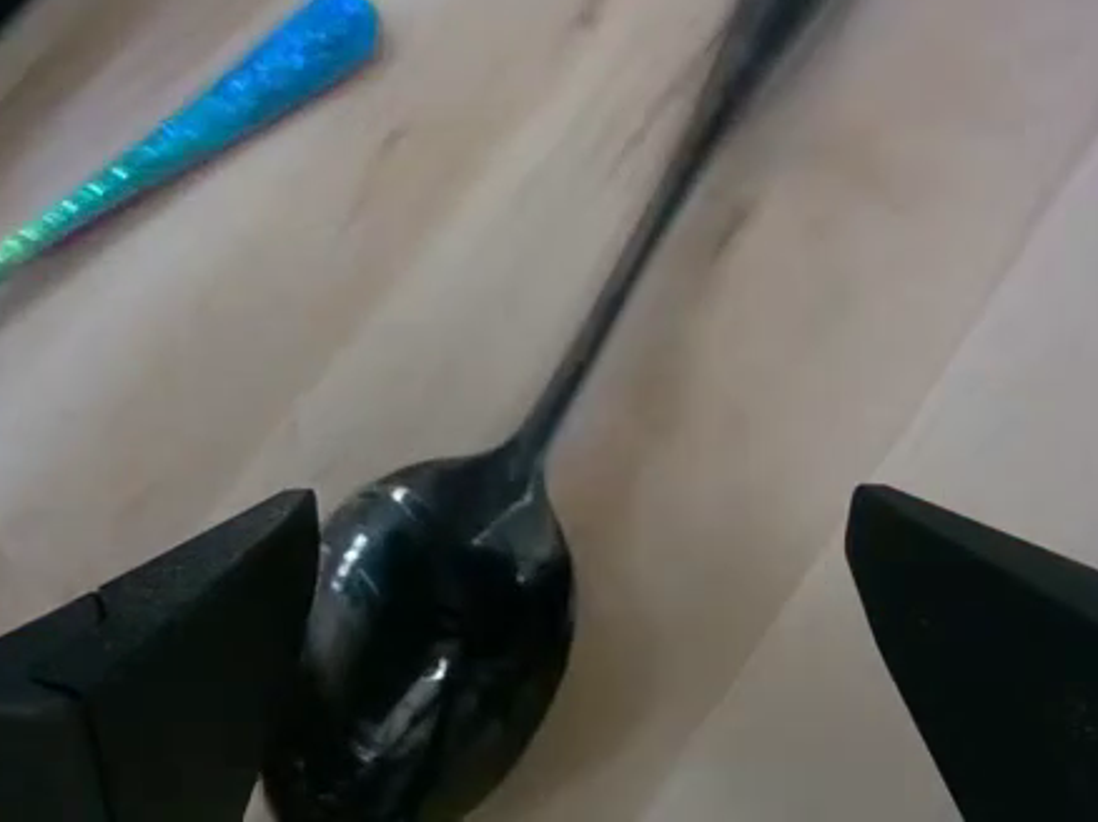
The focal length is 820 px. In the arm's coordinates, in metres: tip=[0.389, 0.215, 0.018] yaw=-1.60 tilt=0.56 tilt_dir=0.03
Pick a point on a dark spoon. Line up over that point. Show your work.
Dark spoon: at (452, 622)
Spot straight below the gripper: (578, 527)
Gap right in the picture ~ -0.020 m
Gap up in the picture ~ -0.014 m
Picture right, in the arm's axes = (cos(yaw), sin(yaw)) = (cos(-1.60), sin(-1.60)) = (-0.029, -1.000)
Picture up, in the arm's axes = (-sin(yaw), cos(yaw)) = (1.000, -0.029)
Move = gap right * picture right + gap up * picture up = -0.020 * (-0.029, -1.000) + (-0.014) * (1.000, -0.029) = (-0.013, 0.020) m
Target = tip + move = (0.389, 0.215) + (-0.013, 0.020) = (0.376, 0.235) m
Distance to move = sqrt((-0.013)**2 + 0.020**2) = 0.024 m
Lined up before the move (within 0.02 m)? 0.024 >= 0.02, so no
